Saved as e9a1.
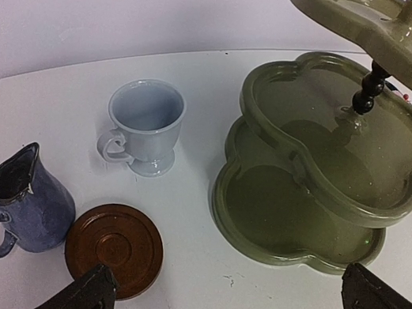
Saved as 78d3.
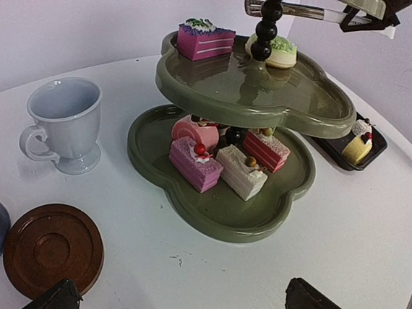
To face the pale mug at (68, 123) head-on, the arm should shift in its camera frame up.
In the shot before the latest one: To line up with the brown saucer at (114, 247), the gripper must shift left.
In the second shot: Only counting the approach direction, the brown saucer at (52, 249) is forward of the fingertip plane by 0.099 m.
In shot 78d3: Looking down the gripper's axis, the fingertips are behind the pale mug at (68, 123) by 0.157 m.
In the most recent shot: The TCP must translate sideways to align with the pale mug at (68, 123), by 0.114 m to the left.
